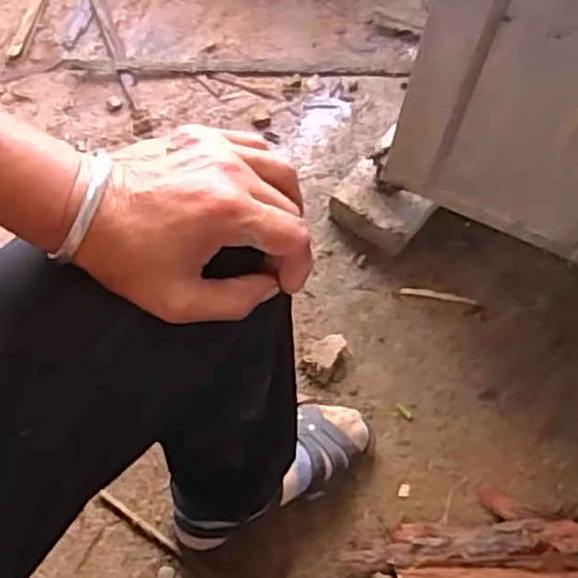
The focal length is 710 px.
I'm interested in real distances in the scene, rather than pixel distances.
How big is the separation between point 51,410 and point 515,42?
1.721 ft

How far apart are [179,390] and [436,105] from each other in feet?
1.55

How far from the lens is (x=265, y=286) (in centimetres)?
37.5

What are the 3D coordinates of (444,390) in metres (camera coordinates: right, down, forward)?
(0.179, 0.117, 0.860)

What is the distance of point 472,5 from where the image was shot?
643mm

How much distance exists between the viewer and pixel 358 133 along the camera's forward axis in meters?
1.06

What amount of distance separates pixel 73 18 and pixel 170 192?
0.94 metres

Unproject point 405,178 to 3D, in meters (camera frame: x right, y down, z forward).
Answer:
(0.137, -0.132, 0.865)

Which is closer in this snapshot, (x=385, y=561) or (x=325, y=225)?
(x=385, y=561)

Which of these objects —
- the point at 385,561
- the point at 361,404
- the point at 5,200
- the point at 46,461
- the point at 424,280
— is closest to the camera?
the point at 5,200

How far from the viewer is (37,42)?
1109 mm

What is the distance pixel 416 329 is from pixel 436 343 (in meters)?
0.03

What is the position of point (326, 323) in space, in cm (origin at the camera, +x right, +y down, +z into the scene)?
(4.5, 4.2, 90.2)

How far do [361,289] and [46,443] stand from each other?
59.9 centimetres

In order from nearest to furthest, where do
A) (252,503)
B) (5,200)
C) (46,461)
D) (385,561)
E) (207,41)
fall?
(5,200) → (46,461) → (252,503) → (385,561) → (207,41)

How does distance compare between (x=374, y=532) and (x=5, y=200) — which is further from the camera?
(x=374, y=532)

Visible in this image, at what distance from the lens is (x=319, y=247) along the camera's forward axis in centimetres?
95.5

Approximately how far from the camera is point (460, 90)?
74.0 centimetres

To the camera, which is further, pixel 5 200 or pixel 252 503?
pixel 252 503

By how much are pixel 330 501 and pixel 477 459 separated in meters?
0.17

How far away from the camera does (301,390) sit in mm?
852

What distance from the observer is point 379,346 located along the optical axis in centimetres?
88.8

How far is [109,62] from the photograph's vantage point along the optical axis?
42.43 inches
